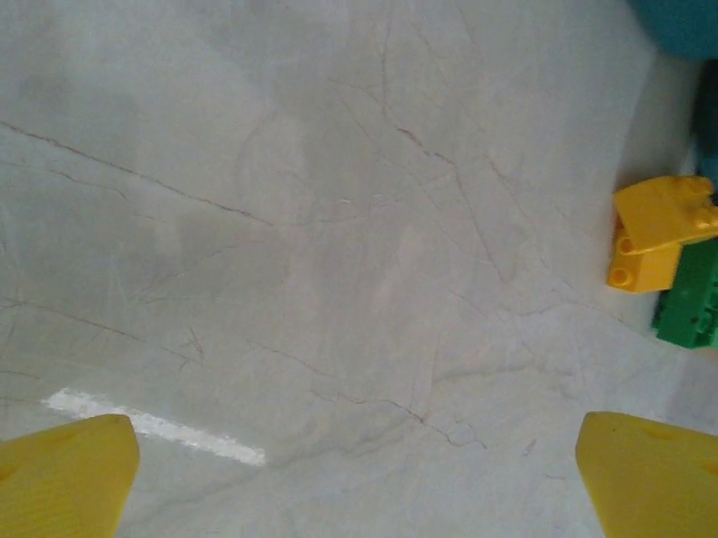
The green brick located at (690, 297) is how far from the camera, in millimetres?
251
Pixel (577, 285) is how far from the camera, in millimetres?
218
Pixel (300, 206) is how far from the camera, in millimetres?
130
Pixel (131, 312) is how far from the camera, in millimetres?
112
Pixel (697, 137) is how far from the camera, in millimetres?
239
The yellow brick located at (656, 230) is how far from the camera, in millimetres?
203
